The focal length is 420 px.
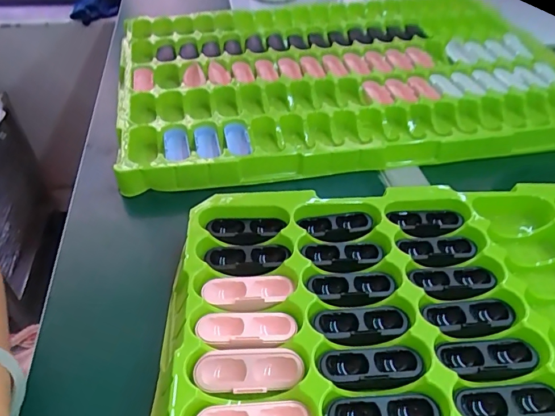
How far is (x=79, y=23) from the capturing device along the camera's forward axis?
1.036 m

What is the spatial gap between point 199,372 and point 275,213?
145 millimetres

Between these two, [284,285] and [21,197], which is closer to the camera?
[284,285]

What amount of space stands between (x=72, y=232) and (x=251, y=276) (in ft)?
0.732

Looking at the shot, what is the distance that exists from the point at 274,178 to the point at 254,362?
0.673 ft

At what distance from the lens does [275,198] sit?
1.150ft

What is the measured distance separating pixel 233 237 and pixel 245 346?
9.8 cm

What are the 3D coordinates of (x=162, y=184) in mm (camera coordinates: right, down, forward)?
(-106, -22, 392)

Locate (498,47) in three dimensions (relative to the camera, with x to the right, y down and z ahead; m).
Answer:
(0.330, -0.239, 0.636)

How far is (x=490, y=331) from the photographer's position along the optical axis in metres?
0.278

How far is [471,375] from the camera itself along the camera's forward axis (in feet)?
0.834

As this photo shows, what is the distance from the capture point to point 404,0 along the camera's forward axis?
0.630 m

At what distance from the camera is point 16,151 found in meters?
1.145

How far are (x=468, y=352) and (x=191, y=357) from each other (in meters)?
0.178

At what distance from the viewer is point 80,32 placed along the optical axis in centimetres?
104.0

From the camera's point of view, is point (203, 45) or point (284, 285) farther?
point (203, 45)

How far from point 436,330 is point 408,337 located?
1.9 centimetres

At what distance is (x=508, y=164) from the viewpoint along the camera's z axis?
0.471 meters

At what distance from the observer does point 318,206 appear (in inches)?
14.04

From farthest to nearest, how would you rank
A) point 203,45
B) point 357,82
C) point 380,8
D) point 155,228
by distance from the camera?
point 380,8
point 203,45
point 357,82
point 155,228

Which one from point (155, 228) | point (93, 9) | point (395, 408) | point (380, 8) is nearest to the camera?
point (395, 408)

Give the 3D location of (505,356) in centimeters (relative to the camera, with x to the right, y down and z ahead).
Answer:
(14.9, 9.7, 26.7)

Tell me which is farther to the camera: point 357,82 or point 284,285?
point 357,82
